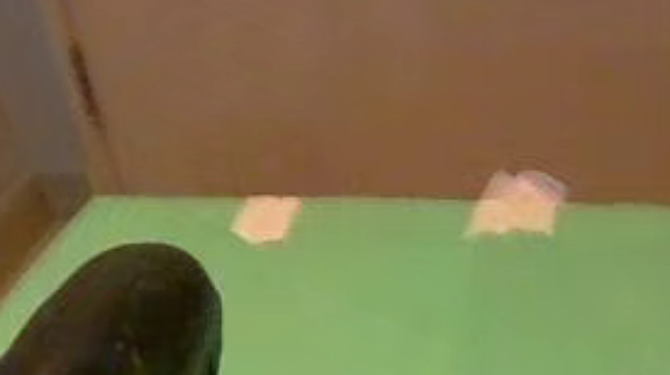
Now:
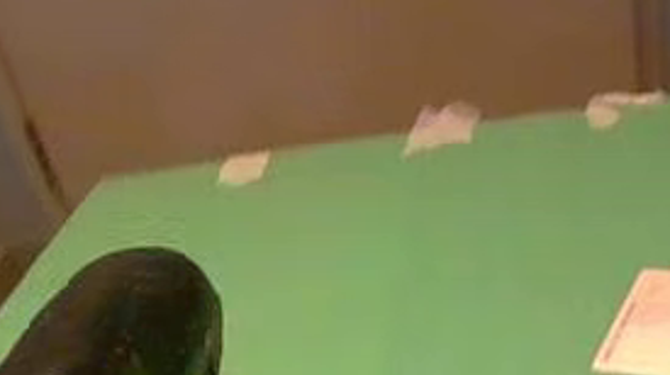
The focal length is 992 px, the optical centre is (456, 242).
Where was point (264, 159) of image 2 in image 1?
[292, 208]
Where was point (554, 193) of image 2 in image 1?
[650, 345]
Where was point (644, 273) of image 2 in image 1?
out of view
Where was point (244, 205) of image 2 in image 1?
[259, 275]
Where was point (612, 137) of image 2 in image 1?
out of view
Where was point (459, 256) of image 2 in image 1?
out of view
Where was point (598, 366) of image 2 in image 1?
out of view
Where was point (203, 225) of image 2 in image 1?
hidden
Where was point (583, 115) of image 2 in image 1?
out of view
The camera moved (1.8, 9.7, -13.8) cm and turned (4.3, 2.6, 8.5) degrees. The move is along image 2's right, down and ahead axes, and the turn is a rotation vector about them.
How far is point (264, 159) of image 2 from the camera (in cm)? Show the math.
Match in image 1: (292, 208)
Lens distortion: small
Without the rotation = (292, 208) rotated by (-4.3, -2.6, -8.5) degrees = (248, 310)
Shift in y = 310 − 159 = 151 px
Pixels from centre = 310 − 242 = 68 px
Depth = (focal length × move down − pixels from centre × move ahead) / shift = (992 × 9.7 − 68 × (-13.8)) / 151 = (9622.4 − (-938.4)) / 151 = 10560.8 / 151 = 69.9 cm
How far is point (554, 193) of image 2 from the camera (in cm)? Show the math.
Match in image 1: (650, 345)
Lens distortion: small
Without the rotation = (650, 345) rotated by (-4.3, -2.6, -8.5) degrees = (624, 393)
Shift in y = 393 − 193 = 200 px
Pixels from centre = 393 − 242 = 151 px
Depth = (focal length × move down − pixels from centre × move ahead) / shift = (992 × 9.7 − 151 × (-13.8)) / 200 = (9622.4 − (-2083.8)) / 200 = 11706.2 / 200 = 58.5 cm
